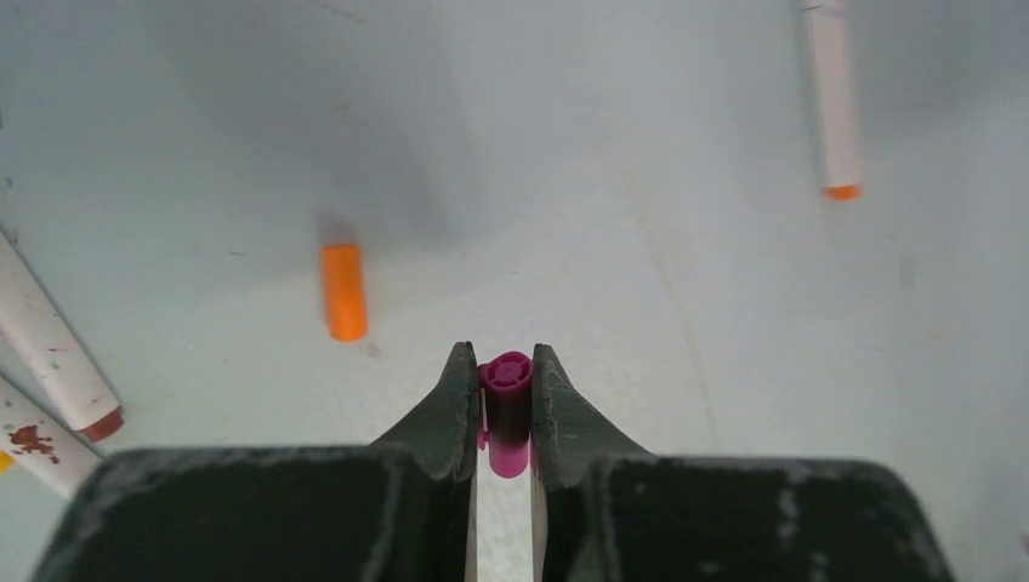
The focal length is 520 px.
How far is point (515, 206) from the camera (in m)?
0.181
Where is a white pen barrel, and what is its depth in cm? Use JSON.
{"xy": [37, 332], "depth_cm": 14.9}
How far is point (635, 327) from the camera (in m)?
0.207
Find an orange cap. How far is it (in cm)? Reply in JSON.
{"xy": [341, 255], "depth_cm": 16.3}
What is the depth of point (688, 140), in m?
0.191
